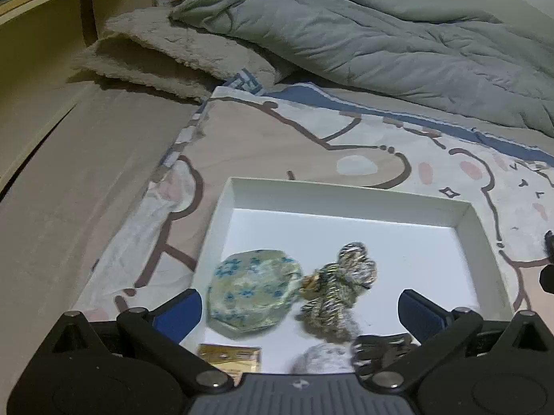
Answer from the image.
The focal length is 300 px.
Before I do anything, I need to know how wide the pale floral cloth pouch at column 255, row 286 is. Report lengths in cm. Looks like 8.8 cm.
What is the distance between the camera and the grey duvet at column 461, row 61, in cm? The camera is 63.8 cm from the grey duvet at column 461, row 61.
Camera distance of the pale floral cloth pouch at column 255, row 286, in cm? Maybe 26.4 cm.
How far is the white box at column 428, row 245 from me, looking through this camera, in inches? I'd estimate 13.9 in.
